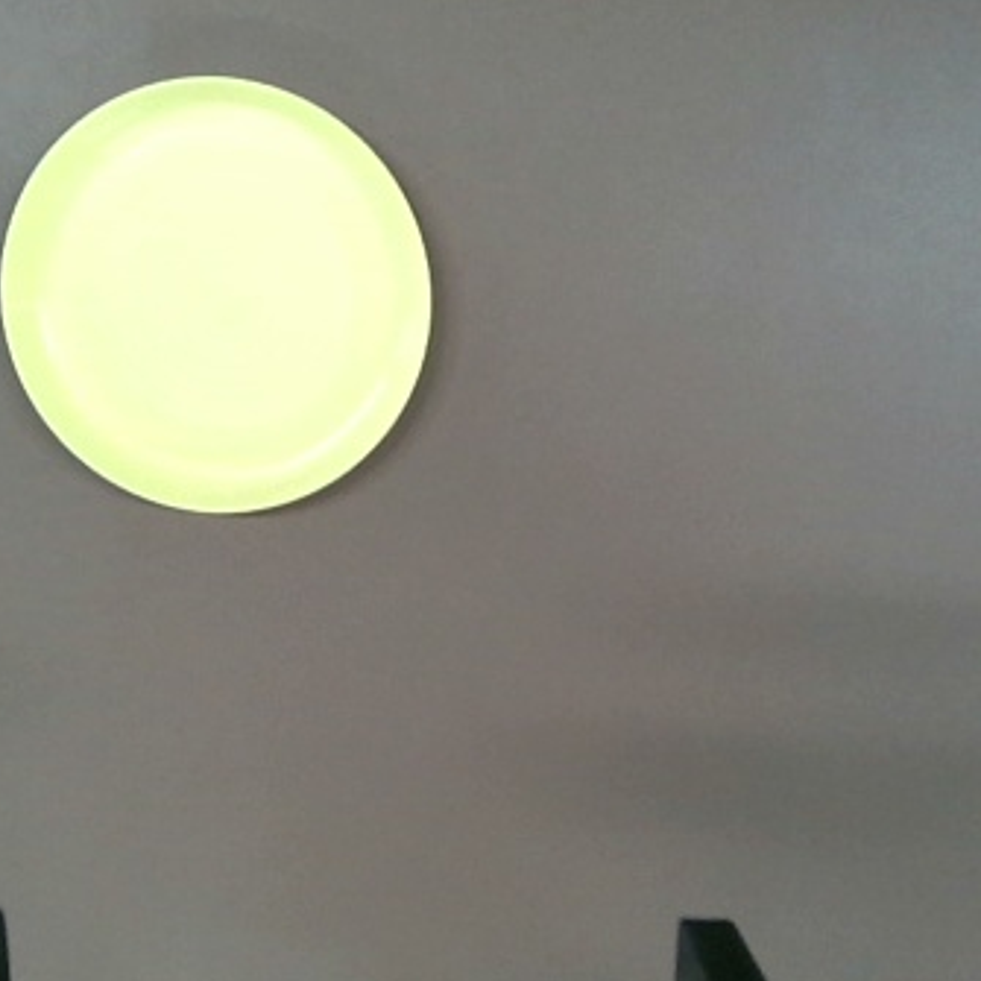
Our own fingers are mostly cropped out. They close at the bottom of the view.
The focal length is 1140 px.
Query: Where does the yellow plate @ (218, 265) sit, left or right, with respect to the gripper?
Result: left
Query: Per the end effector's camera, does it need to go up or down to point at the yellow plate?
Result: up
